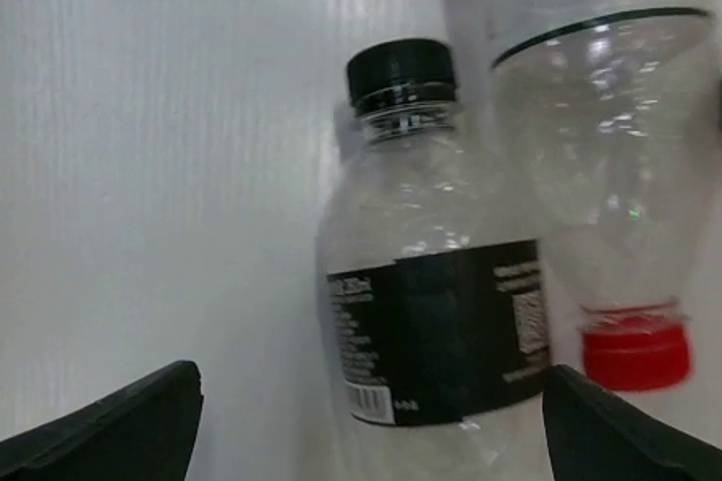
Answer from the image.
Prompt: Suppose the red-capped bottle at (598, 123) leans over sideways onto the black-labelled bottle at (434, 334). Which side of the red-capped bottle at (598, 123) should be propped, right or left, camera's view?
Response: Left.

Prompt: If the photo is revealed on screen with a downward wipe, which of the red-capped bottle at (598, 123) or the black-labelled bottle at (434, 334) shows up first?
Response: The red-capped bottle.

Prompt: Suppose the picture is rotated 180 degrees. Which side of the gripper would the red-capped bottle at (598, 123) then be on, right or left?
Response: Left.

